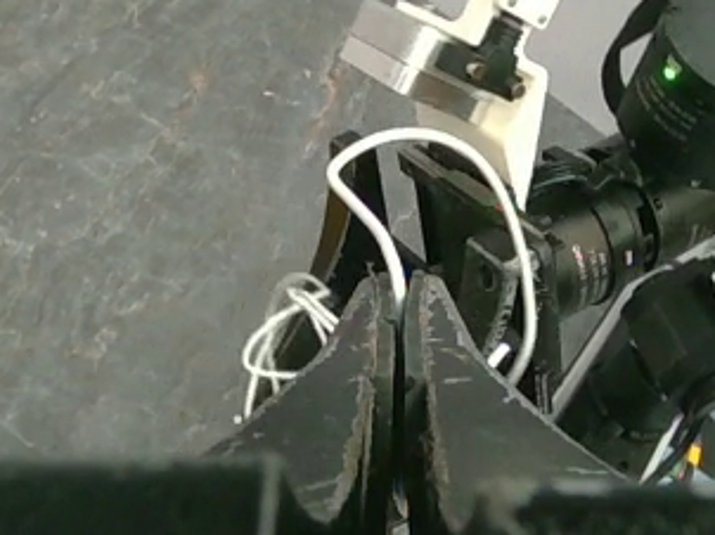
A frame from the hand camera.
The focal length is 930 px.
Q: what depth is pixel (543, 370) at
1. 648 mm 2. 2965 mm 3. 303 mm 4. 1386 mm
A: 3
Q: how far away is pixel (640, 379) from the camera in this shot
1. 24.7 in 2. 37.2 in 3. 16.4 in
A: 1
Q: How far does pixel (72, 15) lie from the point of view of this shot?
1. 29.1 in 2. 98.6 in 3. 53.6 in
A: 1
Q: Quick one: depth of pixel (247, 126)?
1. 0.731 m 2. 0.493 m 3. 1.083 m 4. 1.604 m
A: 1
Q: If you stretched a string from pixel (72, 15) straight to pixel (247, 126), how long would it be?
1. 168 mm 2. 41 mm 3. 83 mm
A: 1
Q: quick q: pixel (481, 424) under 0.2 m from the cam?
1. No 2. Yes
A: 2
